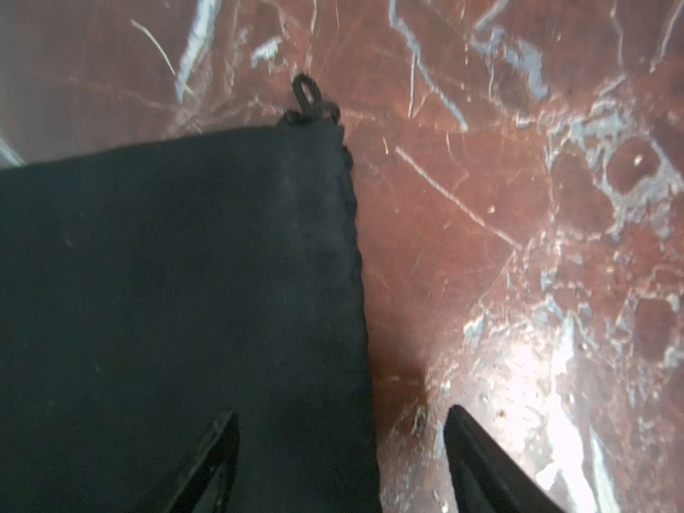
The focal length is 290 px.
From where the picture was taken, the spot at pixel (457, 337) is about 0.112 m away.
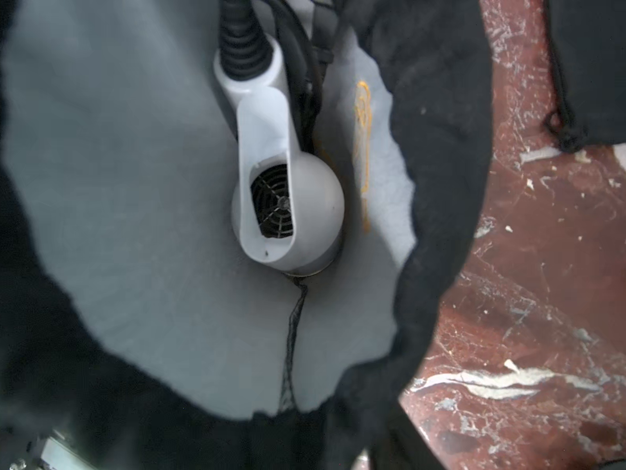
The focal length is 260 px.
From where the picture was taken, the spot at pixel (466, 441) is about 0.209 m away.
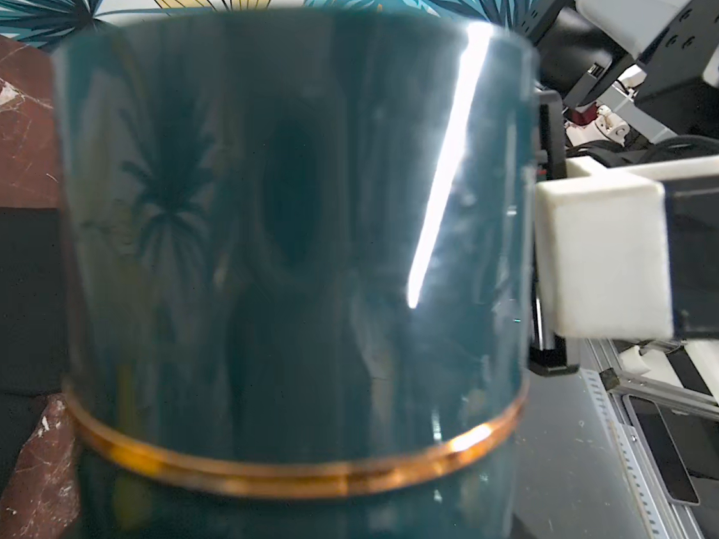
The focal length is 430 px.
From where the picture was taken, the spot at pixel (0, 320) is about 0.382 m away.
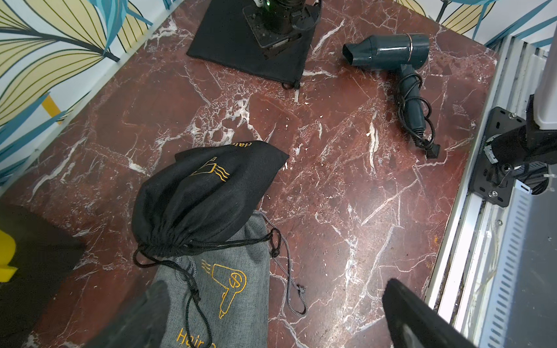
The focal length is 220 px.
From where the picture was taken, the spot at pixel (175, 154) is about 0.404 m away.
